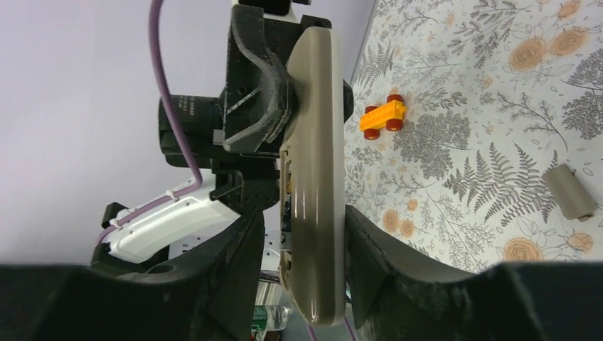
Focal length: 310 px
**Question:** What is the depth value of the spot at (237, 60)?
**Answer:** 0.202 meters.

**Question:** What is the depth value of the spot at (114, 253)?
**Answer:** 0.392 meters.

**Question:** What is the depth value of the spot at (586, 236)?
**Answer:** 0.291 meters.

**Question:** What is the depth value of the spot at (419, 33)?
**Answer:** 0.540 meters.

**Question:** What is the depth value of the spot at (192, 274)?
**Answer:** 0.065 meters.

